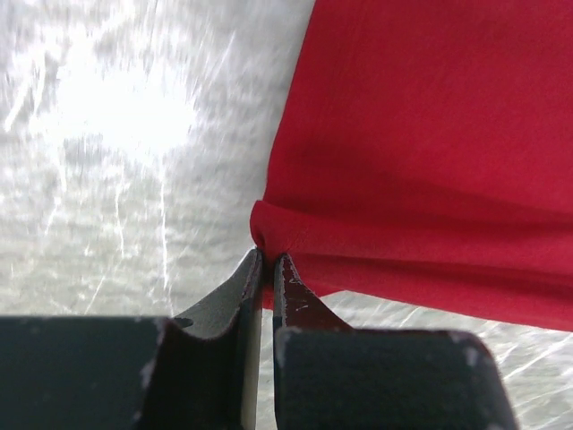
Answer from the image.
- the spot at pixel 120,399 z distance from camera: 0.030 m
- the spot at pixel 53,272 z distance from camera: 0.197 m
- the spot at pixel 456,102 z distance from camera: 0.170 m
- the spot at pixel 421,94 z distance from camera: 0.167 m
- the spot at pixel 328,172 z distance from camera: 0.182 m
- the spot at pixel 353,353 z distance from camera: 0.032 m
